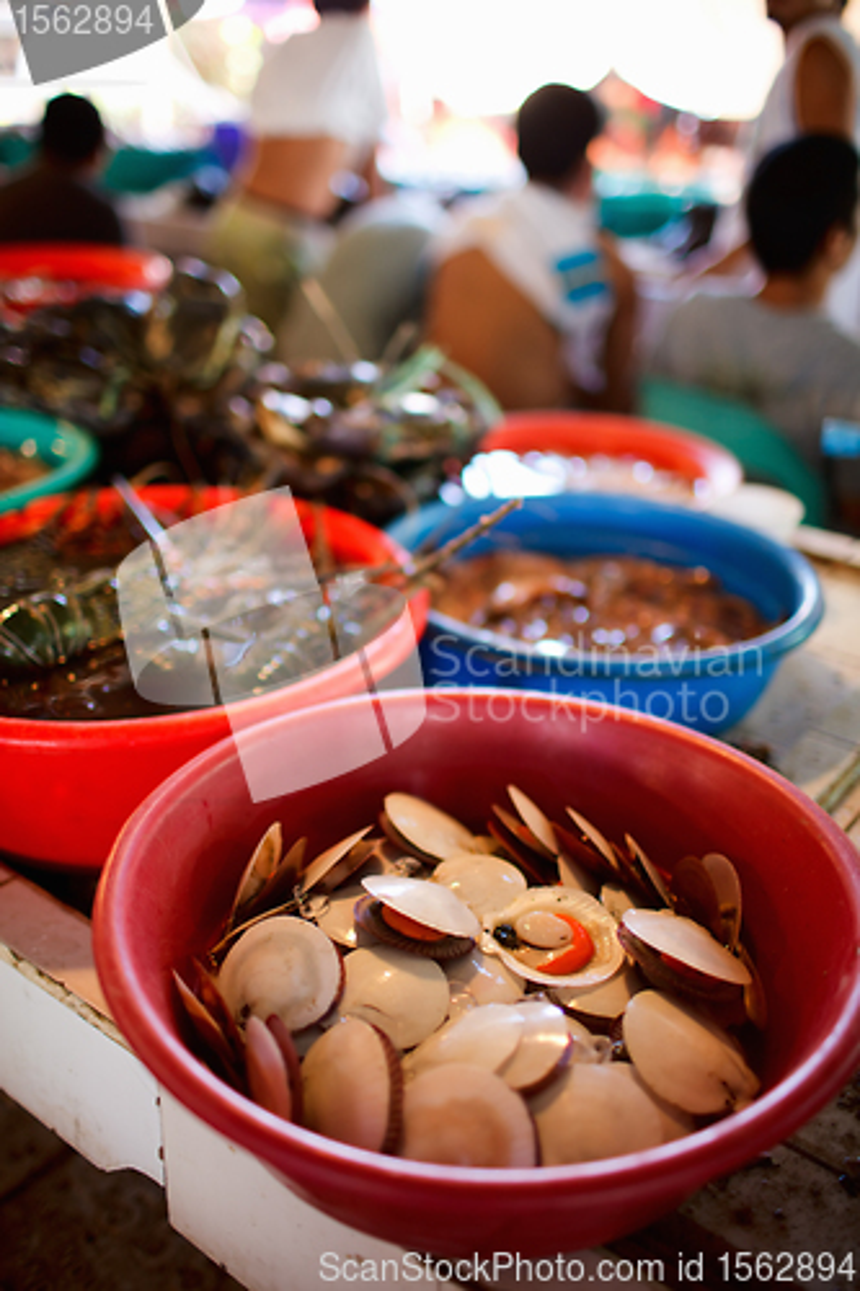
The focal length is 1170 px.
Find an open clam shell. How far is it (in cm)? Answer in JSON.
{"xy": [577, 912], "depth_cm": 64.1}
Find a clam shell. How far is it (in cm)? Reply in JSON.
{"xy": [595, 1116], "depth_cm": 52.5}
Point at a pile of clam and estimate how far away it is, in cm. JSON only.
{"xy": [481, 987], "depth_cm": 60.0}
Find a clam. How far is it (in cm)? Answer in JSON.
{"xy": [355, 1085], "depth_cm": 52.6}
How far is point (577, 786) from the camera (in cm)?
70.9
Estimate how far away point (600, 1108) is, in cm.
52.7
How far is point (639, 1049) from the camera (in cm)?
55.8
